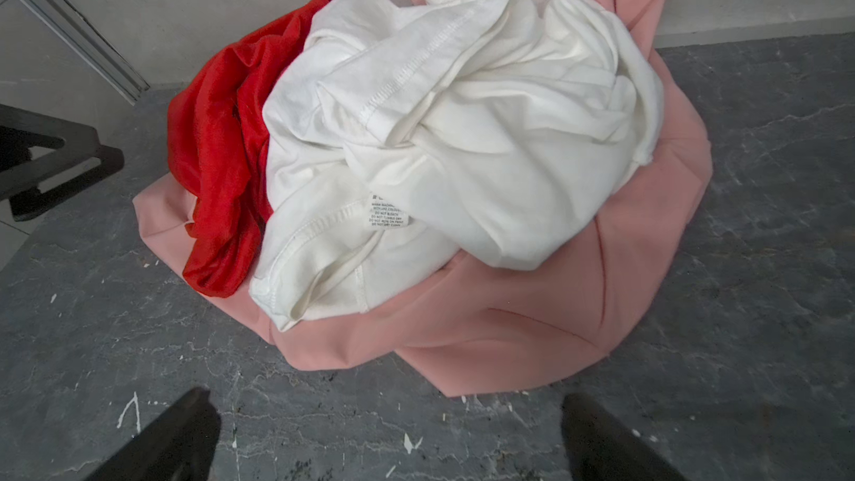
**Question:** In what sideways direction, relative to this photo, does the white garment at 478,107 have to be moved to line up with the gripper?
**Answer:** Left.

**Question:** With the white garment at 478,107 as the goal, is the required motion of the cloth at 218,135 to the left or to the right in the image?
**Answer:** Right.

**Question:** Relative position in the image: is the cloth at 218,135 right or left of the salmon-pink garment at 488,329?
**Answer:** Left.

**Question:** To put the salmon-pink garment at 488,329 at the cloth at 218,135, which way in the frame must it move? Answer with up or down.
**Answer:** Up.

